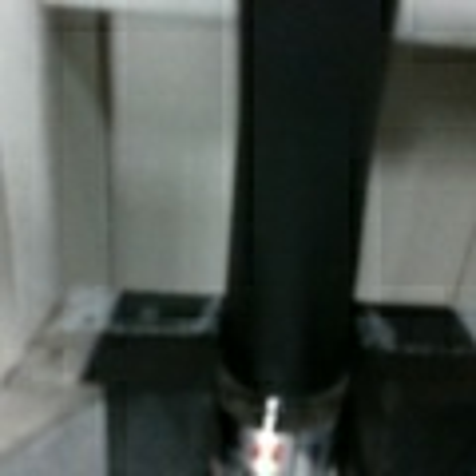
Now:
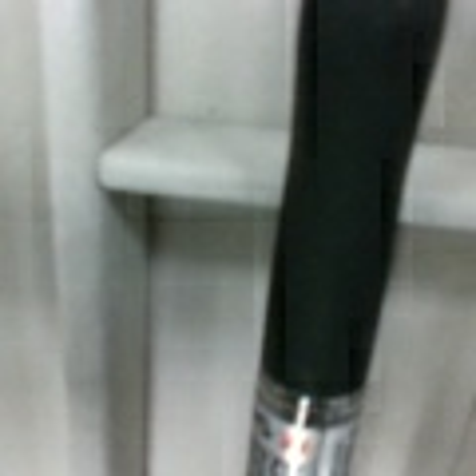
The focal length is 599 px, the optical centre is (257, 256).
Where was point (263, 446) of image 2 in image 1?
moved
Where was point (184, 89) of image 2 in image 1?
out of view
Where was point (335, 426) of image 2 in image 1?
moved
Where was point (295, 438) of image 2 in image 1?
moved
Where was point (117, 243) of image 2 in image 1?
[64, 90]
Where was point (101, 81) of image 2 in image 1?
out of view
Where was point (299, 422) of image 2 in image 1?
moved
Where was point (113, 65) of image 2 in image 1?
out of view
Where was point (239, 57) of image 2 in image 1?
out of view
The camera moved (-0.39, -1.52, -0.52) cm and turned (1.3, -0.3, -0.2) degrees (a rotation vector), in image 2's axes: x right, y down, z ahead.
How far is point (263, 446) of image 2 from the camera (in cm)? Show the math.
Match in image 1: it moved, so can't triangulate
Depth by eye ≈ 6.3 cm
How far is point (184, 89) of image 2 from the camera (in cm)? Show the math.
Match in image 1: out of view, so can't triangulate
Depth by eye ≈ 7.4 cm
